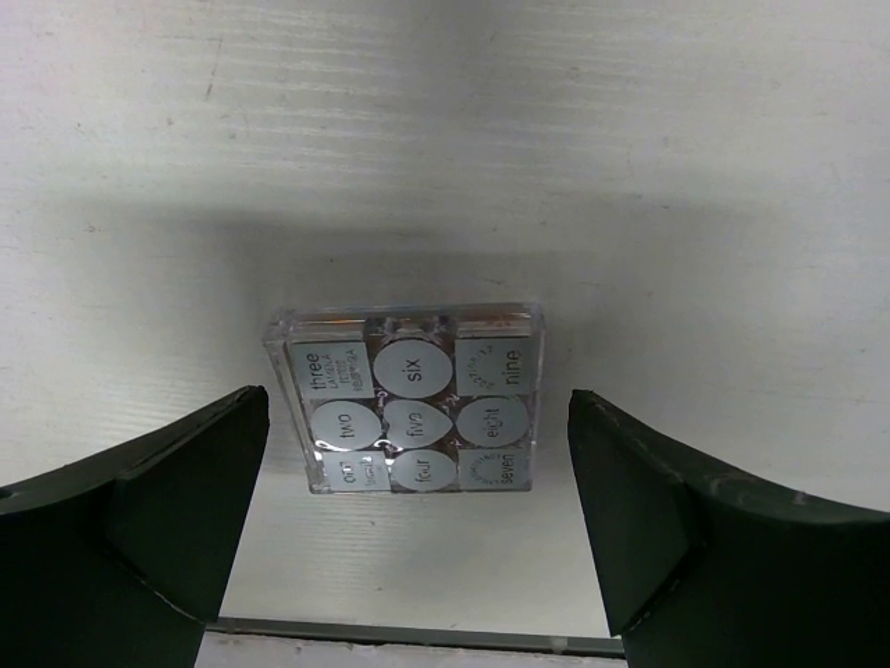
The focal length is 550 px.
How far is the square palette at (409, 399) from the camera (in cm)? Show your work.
Real span: about 6.6 cm
Endpoints: (288, 402), (537, 396)
Span in the image = sqrt((537 - 288)^2 + (402 - 396)^2) = 249 px
Distance = focal length * real span / span in the image = 550 * 6.6 / 249 = 14.6 cm
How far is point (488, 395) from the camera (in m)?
0.142
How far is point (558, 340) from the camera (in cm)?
14.7
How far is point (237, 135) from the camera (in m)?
0.115
